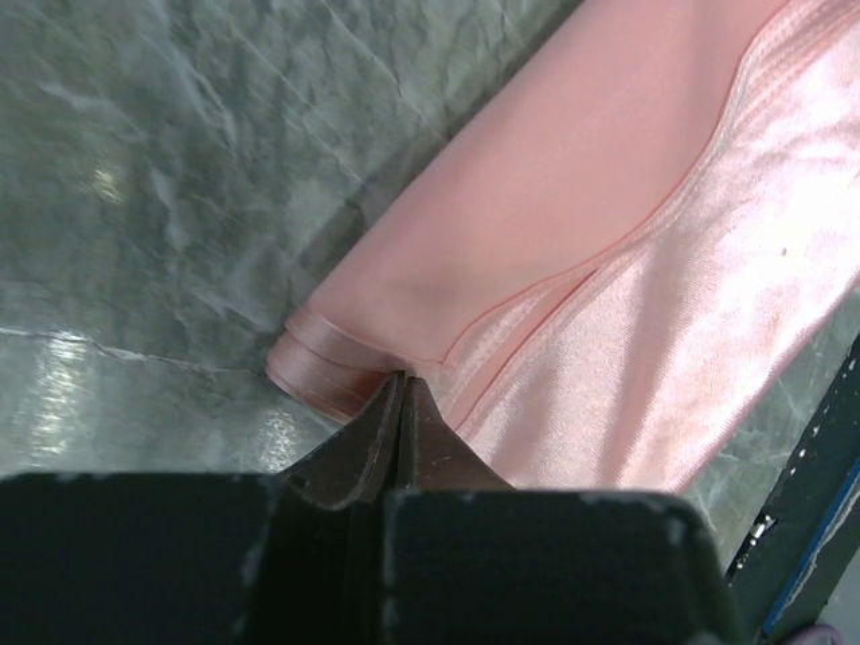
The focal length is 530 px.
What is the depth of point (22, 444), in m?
0.125
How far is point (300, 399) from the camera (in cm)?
14.5
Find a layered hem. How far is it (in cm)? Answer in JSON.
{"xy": [329, 370], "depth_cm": 14.7}
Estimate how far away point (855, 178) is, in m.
0.212
